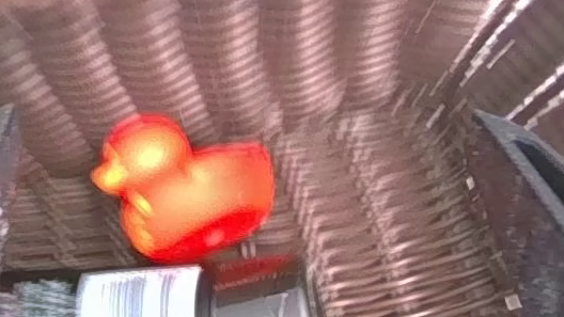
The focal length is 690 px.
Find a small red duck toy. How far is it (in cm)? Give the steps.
Location: (197, 193)
Opposite edges: (95, 169), (264, 219)
Apparent size = sqrt((264 - 95)**2 + (219 - 169)**2) = 176 px
True size ~ 6.2 cm
Depth = focal length * true size / apparent size = 690 * 6.2 / 176 = 24.3 cm
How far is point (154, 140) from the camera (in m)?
0.23
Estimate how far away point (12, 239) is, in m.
0.26
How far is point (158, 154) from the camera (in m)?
0.23
